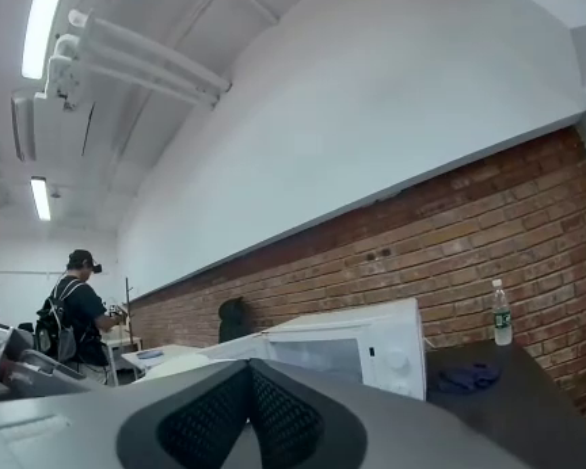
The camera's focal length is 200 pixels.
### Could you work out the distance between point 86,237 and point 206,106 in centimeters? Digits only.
409

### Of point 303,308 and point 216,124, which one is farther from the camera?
point 216,124

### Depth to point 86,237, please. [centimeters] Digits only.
306

